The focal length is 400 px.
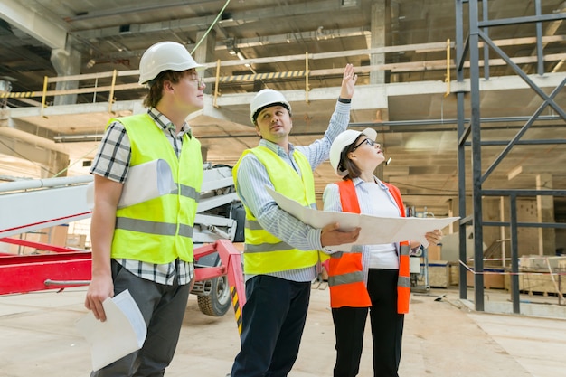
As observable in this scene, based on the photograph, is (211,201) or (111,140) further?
(211,201)

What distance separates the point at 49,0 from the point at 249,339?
15.3 metres

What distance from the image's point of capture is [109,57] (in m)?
16.8

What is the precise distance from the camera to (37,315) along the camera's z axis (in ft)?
16.6

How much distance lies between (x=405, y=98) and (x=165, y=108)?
9218 mm

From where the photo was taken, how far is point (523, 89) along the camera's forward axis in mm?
9141

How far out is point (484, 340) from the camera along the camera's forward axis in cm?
439

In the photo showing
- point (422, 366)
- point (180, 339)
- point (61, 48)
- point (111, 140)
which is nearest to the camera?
point (111, 140)

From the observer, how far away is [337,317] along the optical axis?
203 centimetres

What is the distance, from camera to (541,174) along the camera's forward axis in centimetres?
1611

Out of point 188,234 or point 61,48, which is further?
point 61,48

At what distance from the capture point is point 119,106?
12031mm

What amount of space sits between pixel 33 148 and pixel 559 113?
1697 cm

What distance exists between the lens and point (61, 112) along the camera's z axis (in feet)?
41.6

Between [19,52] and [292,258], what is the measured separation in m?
18.7

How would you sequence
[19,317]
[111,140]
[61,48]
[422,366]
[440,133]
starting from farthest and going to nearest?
1. [61,48]
2. [440,133]
3. [19,317]
4. [422,366]
5. [111,140]

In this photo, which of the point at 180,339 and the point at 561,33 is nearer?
the point at 180,339

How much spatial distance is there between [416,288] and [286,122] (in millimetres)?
9607

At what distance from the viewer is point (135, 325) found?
52.9 inches

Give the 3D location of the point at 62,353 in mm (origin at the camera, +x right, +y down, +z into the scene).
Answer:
(-1871, 1407, 3395)

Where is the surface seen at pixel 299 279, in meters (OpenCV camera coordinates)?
(0.08, 0.41, 1.80)

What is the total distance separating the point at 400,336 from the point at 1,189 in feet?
9.64

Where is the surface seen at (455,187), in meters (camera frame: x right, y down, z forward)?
(8.70, -0.05, 20.17)
